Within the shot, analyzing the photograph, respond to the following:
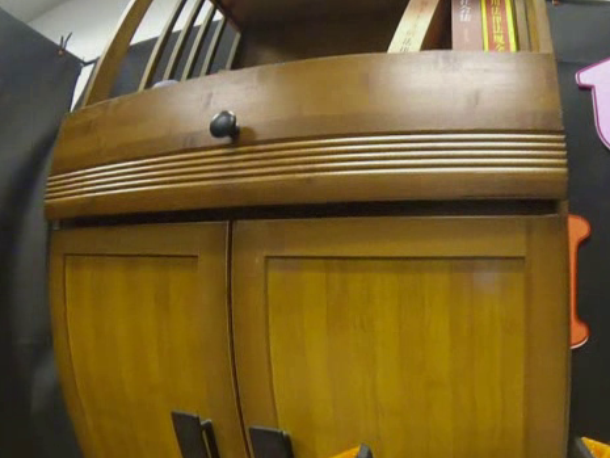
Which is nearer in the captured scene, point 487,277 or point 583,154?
point 487,277

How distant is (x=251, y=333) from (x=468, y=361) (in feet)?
0.619

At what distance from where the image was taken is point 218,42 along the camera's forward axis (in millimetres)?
840

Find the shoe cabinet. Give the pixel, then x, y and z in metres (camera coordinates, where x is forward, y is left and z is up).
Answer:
[308, 347], at (0.344, 0.001, -0.111)

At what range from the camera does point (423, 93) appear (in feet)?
1.062

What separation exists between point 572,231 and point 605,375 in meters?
0.355

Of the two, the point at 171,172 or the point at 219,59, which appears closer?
the point at 171,172

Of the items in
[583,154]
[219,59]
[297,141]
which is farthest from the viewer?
[219,59]

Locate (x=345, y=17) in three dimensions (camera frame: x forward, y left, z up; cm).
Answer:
(83.8, -4.9, 53.4)

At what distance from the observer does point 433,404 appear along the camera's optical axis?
30.0cm

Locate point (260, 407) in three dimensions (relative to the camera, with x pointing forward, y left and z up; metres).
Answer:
(0.353, 0.052, -0.178)

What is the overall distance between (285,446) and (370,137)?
0.308 m

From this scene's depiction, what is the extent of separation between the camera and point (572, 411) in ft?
2.117

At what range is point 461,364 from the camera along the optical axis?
29.6cm

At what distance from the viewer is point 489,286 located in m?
0.296

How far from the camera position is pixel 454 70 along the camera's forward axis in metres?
0.320

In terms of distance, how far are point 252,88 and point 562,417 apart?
42.9 centimetres

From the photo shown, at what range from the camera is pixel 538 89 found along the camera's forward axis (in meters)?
0.293
